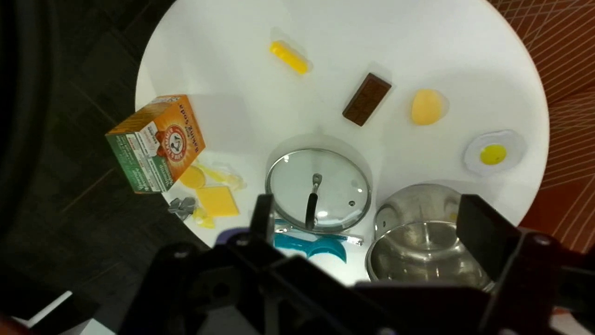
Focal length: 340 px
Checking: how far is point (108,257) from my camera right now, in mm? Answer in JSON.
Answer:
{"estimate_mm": 2052}
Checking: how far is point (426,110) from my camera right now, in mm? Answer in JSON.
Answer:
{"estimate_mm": 439}
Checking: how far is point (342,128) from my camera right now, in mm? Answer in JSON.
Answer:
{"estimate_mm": 479}
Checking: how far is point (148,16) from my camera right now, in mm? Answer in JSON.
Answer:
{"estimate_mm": 1208}
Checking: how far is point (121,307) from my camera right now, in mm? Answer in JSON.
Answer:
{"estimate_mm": 2357}
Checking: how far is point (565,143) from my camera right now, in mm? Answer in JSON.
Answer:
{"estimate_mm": 572}
